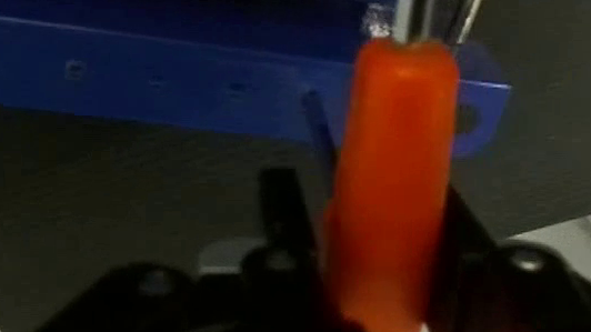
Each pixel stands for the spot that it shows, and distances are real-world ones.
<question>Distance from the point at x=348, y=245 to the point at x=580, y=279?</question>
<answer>About 37 mm.</answer>
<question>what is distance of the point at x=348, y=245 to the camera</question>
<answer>It's about 143 mm away.</answer>
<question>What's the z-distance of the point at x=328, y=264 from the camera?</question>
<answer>Its depth is about 149 mm.</answer>
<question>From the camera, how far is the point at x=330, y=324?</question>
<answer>Looks like 103 mm.</answer>
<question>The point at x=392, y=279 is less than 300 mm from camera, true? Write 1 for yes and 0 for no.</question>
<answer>1</answer>
